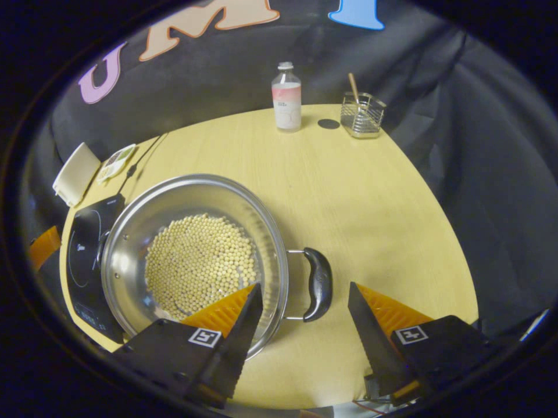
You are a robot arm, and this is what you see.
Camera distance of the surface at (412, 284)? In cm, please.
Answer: 19.1
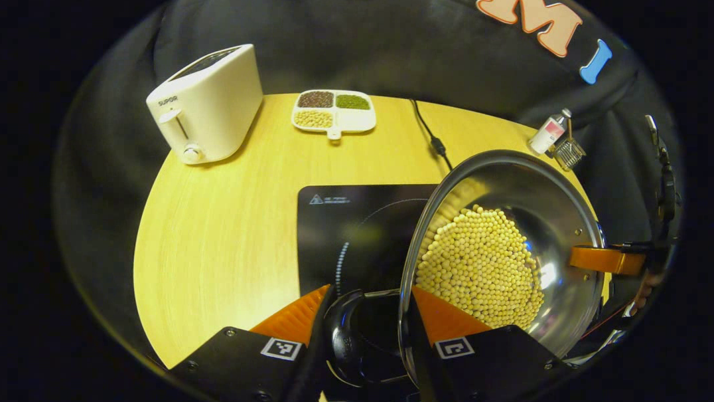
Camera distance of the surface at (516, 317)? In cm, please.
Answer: 13.5
